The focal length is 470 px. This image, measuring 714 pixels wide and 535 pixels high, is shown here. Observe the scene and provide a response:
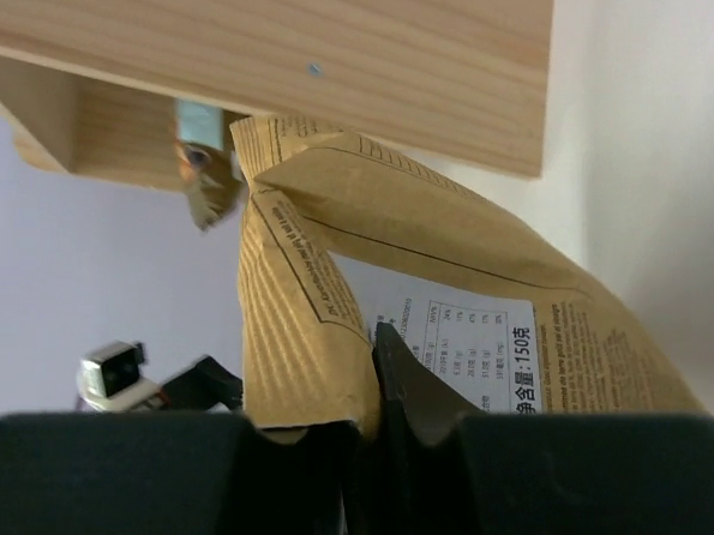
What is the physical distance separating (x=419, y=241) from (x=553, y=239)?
24.3 cm

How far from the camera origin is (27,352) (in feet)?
2.371

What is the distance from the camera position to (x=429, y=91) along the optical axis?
36.0 centimetres

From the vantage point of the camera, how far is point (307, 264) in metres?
0.117

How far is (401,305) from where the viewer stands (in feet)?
0.545

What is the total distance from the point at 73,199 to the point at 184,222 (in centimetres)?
16.6

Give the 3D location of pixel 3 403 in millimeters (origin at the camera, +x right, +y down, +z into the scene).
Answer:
(-534, 206, 712)

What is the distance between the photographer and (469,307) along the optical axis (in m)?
0.174

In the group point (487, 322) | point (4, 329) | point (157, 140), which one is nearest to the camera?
point (487, 322)

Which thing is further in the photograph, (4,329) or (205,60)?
(4,329)

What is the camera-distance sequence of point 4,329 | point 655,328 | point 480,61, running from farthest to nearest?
point 4,329, point 480,61, point 655,328

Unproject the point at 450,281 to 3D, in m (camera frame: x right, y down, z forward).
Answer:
(0.036, 0.005, 0.179)

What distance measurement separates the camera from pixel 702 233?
0.876ft

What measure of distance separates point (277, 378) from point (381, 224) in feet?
0.284

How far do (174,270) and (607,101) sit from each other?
0.683 metres

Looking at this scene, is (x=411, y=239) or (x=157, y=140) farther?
(x=157, y=140)

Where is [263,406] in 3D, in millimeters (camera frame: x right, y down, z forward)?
(-17, 25, 84)

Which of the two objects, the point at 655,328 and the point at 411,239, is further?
the point at 655,328

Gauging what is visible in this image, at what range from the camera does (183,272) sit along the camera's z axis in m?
0.802

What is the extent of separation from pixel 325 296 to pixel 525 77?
1.190 ft

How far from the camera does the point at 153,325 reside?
78.4cm

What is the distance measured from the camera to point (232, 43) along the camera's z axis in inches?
12.01

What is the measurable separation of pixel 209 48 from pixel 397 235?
0.691 feet
